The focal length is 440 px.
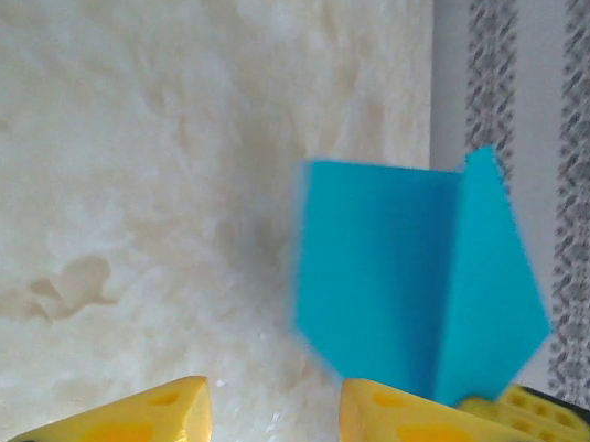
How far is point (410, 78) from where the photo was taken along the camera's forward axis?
604 millimetres

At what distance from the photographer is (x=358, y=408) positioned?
0.07m

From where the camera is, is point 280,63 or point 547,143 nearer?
point 280,63

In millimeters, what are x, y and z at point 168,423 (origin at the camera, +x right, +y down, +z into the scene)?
(-21, 33, 68)

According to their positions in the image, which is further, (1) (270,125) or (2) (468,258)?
(1) (270,125)

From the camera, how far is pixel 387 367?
9.63 inches

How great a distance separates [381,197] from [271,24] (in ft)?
0.57

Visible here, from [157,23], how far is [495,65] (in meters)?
0.63

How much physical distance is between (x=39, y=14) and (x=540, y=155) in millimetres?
692

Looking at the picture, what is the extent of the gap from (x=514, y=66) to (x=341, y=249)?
0.61 metres

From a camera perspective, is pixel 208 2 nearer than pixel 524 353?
No

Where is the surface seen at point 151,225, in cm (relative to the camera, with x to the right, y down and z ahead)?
(-7.9, 0.2, 23.5)

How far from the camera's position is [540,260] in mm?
679

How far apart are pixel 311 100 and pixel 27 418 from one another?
12.03 inches

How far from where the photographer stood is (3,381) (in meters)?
0.17

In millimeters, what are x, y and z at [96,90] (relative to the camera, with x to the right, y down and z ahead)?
(-96, -63, 206)

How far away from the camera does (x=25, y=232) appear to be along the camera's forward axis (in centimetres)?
17.8

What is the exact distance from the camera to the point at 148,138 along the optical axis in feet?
0.76

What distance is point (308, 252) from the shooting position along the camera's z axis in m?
0.25

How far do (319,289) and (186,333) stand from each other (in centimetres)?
8.5

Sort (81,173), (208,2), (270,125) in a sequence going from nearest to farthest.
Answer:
(81,173)
(208,2)
(270,125)

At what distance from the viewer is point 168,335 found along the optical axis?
0.808 feet

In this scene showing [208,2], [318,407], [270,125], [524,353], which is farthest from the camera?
[318,407]
